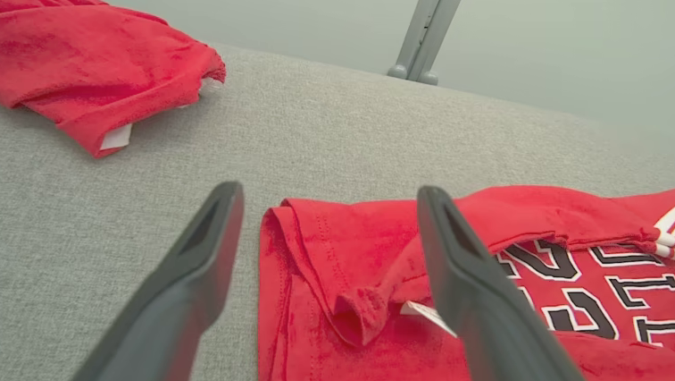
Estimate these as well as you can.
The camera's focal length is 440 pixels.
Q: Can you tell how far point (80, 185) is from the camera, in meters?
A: The depth is 0.26 m.
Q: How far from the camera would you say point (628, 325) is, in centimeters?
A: I'd say 29 cm.
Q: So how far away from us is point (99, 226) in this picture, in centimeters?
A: It's 24 cm away.
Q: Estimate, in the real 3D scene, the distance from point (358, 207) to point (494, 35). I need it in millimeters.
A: ~738 mm
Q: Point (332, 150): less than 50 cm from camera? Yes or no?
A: Yes.
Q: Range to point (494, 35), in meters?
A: I'd estimate 0.87 m.
